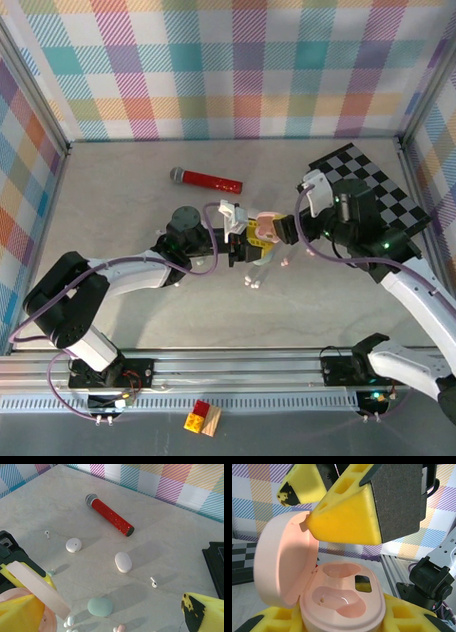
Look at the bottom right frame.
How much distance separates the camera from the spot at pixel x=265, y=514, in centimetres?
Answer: Roughly 62.6 cm.
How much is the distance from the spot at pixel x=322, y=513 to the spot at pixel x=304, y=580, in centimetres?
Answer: I get 3.9 cm.
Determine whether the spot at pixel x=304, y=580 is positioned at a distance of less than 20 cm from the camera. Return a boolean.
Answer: true
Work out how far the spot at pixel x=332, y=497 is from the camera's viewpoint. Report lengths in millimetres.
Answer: It's 68 mm away.
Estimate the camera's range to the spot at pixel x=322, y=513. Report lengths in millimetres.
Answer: I'd estimate 67 mm.
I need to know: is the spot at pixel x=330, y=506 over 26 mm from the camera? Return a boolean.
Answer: true
